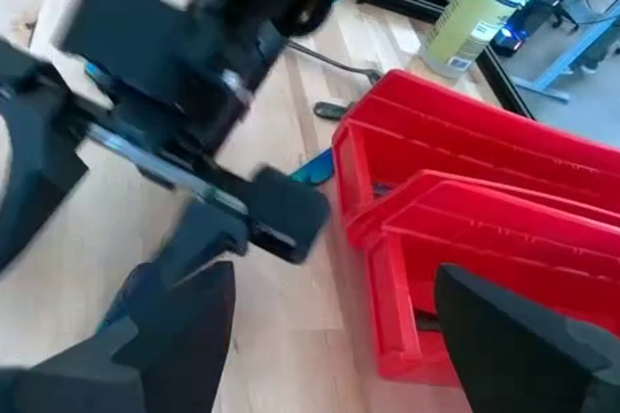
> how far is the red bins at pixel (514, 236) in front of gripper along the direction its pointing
6.9 in.
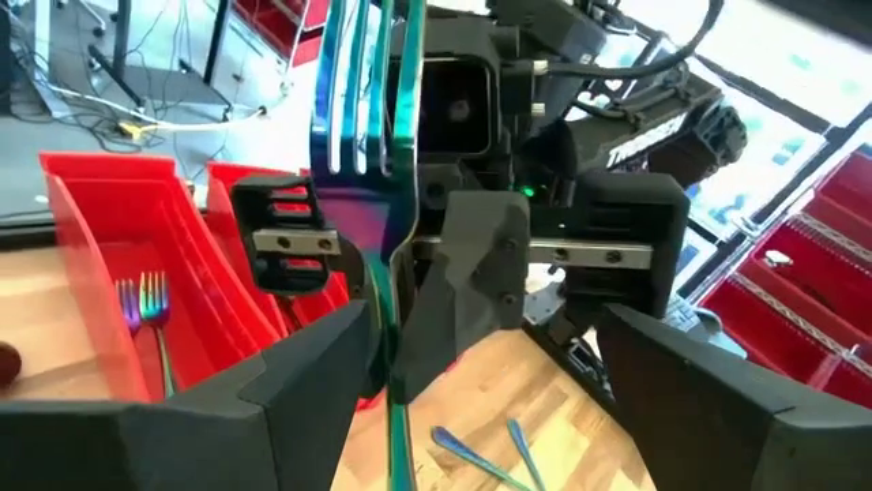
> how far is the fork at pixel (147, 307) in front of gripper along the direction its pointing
10.9 in.
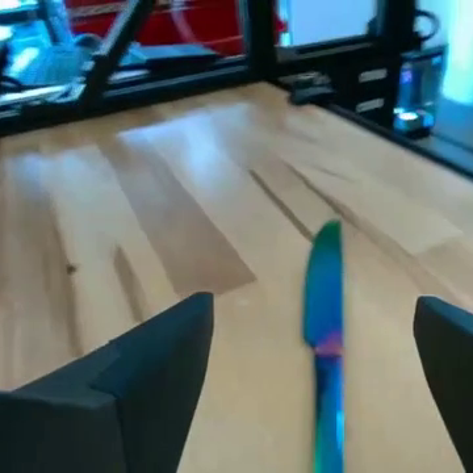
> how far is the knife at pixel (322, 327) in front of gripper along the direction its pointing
3.7 in.
